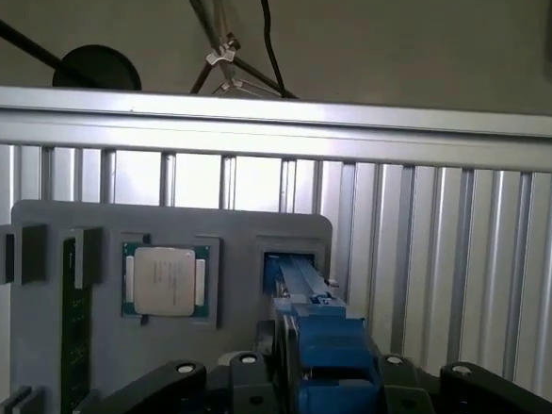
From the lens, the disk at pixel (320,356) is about 11 centimetres away.
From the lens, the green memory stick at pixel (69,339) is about 22 centimetres away.
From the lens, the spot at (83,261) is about 22 centimetres away.
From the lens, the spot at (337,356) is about 11 centimetres away.
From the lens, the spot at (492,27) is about 109 centimetres away.
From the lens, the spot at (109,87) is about 100 centimetres away.
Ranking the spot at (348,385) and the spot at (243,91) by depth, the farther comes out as the spot at (243,91).
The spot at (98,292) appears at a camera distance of 24 centimetres.
